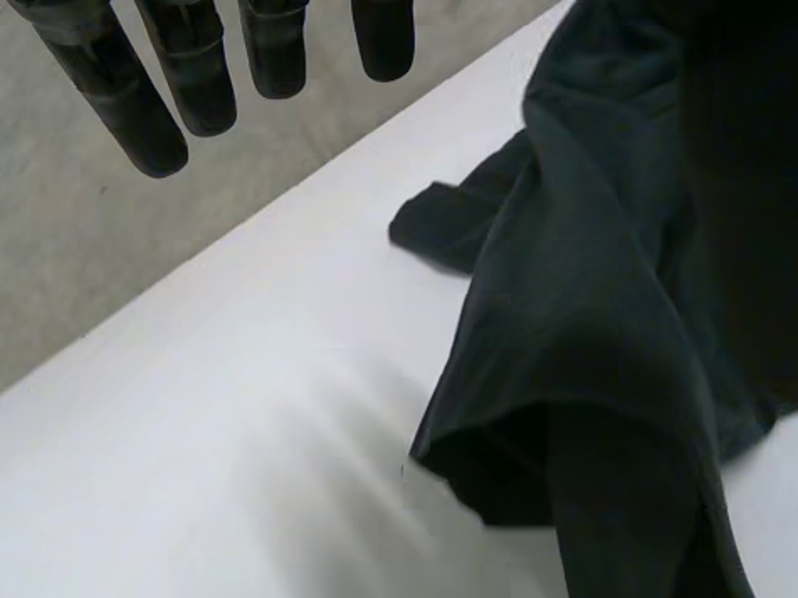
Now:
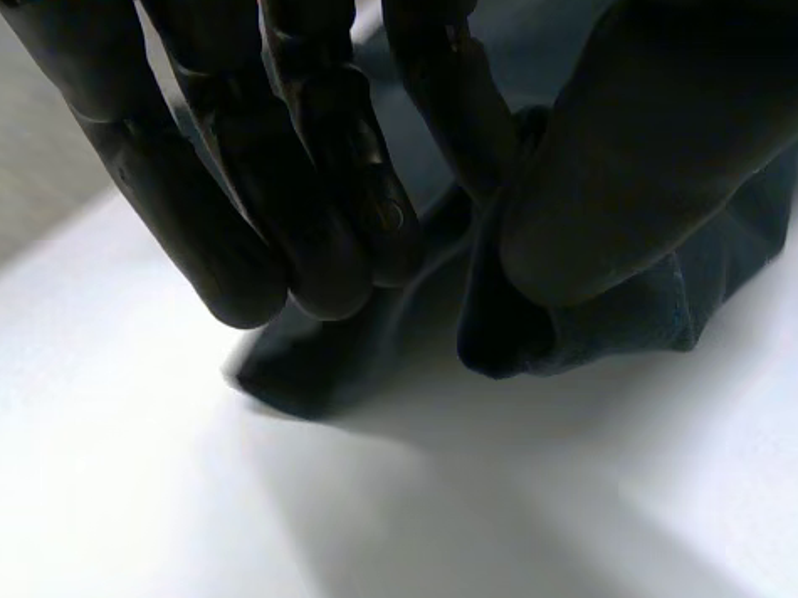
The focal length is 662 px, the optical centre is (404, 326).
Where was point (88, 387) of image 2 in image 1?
[117, 483]
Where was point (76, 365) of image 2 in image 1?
[104, 458]
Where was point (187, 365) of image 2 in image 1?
[223, 462]
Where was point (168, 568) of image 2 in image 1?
out of view
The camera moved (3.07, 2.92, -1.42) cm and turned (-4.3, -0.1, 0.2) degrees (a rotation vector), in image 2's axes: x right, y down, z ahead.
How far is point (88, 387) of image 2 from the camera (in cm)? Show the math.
Match in image 1: (117, 483)
Lens distortion: small
Without the rotation = (117, 483) rotated by (4.3, 0.1, -0.2) degrees = (123, 432)
Shift in y = 432 − 387 = 45 px
Pixels from centre = 432 − 326 = 106 px
Depth = (focal length × move down − pixels from centre × move ahead) / shift = (662 × 2.92 − 106 × (-1.42)) / 45 = (1933.04 − (-150.52)) / 45 = 2083.56 / 45 = 46.3 cm
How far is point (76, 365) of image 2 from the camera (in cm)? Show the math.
Match in image 1: (104, 458)
Lens distortion: small
Without the rotation = (104, 458) rotated by (4.3, 0.1, -0.2) degrees = (109, 408)
Shift in y = 408 − 365 = 43 px
Pixels from centre = 408 − 326 = 82 px
Depth = (focal length × move down − pixels from centre × move ahead) / shift = (662 × 2.92 − 82 × (-1.42)) / 43 = (1933.04 − (-116.44)) / 43 = 2049.48 / 43 = 47.7 cm
